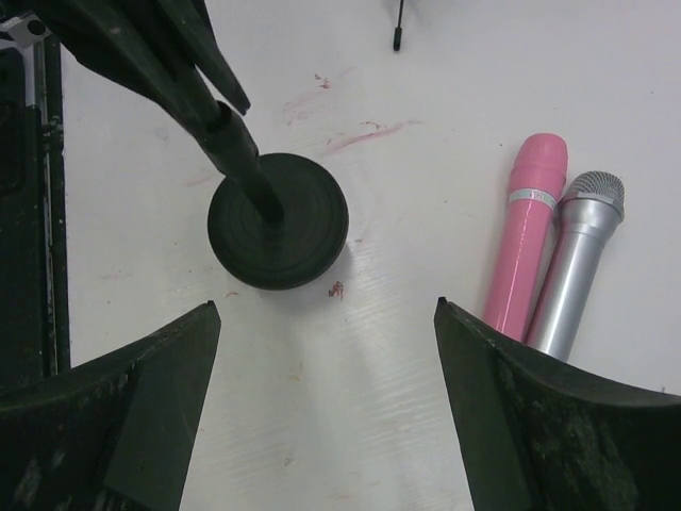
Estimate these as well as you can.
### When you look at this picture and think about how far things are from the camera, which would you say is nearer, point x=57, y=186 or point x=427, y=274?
Point x=427, y=274.

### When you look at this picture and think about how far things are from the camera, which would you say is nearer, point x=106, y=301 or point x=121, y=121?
Point x=106, y=301.

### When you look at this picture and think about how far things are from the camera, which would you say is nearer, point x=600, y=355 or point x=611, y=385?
Point x=611, y=385.

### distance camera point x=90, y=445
2.9 in.

